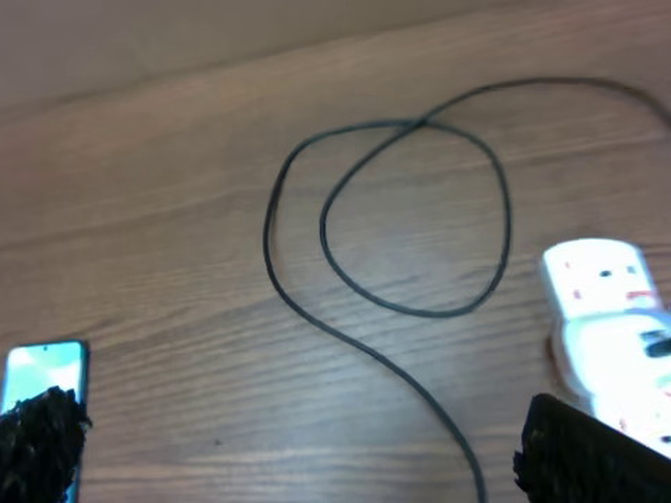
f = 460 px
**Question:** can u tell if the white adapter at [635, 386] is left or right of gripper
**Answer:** The white adapter at [635, 386] lies to the gripper's right.

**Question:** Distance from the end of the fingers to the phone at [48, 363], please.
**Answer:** Distance from the claw tips to the phone at [48, 363] is estimated at 375 millimetres.

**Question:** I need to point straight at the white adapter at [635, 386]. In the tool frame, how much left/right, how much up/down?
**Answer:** In the gripper frame, pointing the fingers straight at the white adapter at [635, 386] calls for a shift of 197 millimetres right and 116 millimetres down.

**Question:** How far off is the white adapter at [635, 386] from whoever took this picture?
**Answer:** The white adapter at [635, 386] has a depth from the camera of 270 millimetres.

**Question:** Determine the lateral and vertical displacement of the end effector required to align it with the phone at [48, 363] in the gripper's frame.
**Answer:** In gripper coordinates, pointing the fingers straight at the phone at [48, 363] calls for a shift of 225 millimetres left and 180 millimetres down.

